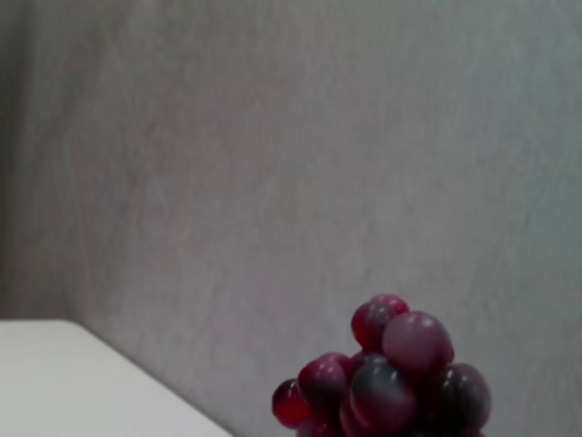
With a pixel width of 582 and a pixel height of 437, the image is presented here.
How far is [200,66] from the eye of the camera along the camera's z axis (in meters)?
0.834

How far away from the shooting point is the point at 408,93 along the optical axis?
65.9cm

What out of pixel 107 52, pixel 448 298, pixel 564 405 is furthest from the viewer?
pixel 107 52

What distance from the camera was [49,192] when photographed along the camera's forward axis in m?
1.008

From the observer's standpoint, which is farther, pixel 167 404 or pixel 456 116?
pixel 167 404

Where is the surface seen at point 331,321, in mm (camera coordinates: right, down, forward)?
(43, 126, 682)

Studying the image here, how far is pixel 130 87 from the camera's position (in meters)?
0.916

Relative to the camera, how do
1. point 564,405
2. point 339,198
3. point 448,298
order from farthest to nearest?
point 339,198 → point 448,298 → point 564,405

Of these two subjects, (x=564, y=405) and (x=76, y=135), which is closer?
(x=564, y=405)

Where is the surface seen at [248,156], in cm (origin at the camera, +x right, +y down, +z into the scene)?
(-6.8, -9.0, 77.7)

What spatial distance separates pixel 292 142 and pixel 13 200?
634mm

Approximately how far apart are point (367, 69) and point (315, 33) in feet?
0.322

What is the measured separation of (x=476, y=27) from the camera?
24.39 inches

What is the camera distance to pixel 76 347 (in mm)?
822

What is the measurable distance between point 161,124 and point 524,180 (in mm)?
547

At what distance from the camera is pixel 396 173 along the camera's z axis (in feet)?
2.161

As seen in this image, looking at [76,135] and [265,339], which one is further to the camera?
[76,135]

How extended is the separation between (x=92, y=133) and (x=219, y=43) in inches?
11.87

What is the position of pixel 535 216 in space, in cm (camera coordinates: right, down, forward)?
(24.5, -0.4, 57.1)

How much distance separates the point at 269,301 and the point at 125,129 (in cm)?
40.1

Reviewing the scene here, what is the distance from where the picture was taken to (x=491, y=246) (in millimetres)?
590

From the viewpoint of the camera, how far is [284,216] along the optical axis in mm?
737

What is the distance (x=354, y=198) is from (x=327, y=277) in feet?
0.341
